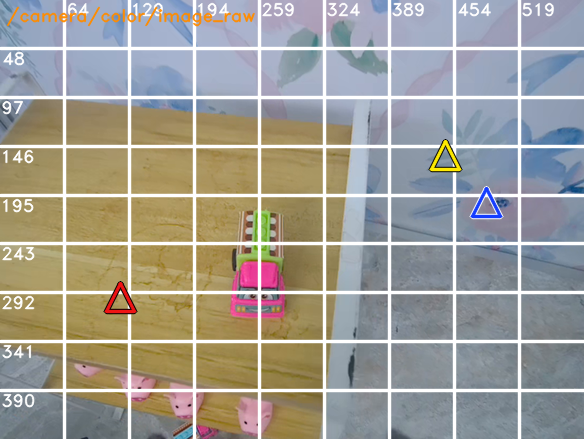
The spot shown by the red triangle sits 20.9 centimeters from the camera.
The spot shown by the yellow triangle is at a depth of 53.6 centimeters.
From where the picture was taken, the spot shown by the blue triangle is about 57.1 centimeters away.
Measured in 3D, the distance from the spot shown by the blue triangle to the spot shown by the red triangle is 54.5 centimeters.
